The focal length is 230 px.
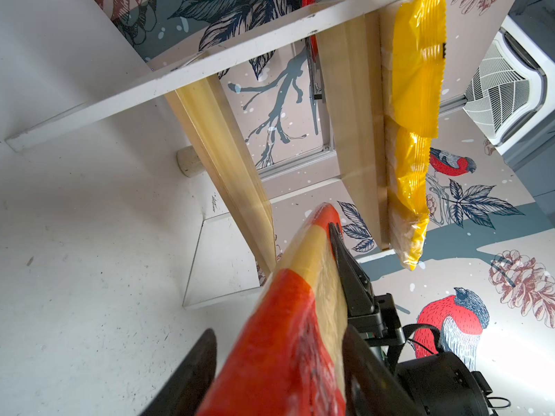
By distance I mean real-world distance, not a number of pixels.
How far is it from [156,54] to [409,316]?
970mm

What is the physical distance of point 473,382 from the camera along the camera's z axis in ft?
0.692

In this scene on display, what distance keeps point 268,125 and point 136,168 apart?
0.527 m

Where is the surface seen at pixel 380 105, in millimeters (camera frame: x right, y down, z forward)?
(99, -93, 222)

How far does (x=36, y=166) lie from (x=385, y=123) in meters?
0.344

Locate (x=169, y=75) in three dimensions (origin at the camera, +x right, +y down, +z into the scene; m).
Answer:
(-0.087, -0.100, 0.186)

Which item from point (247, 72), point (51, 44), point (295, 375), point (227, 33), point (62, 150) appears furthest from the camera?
point (247, 72)

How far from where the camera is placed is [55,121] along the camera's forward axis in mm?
201

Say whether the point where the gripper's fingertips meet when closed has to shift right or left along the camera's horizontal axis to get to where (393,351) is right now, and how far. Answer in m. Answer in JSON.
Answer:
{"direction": "right", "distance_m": 0.114}

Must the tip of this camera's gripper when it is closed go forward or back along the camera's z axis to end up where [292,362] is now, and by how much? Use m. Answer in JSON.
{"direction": "back", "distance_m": 0.018}

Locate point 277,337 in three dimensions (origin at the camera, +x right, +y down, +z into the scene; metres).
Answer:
(0.000, 0.041, 0.079)

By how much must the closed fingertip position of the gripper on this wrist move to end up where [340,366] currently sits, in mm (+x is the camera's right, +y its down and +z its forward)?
(31, 23, 20)

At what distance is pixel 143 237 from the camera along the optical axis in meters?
0.343

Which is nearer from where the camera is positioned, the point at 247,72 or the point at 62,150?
the point at 62,150

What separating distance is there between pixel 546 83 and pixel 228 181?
254.1 cm

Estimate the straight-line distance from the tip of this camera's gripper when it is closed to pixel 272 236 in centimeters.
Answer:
33.2

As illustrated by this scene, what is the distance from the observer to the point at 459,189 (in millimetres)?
814

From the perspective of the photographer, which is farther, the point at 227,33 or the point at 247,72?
the point at 247,72

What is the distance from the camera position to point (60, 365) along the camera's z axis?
0.204 metres

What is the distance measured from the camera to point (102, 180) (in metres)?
0.299

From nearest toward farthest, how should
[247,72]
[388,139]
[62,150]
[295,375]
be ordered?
1. [295,375]
2. [388,139]
3. [62,150]
4. [247,72]

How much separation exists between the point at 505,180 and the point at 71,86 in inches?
45.11

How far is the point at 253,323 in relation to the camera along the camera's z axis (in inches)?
3.35

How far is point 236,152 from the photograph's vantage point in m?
0.344

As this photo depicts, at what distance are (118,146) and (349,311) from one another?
37.0 cm

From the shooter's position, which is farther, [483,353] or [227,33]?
[483,353]

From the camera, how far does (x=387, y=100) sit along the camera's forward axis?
208 mm
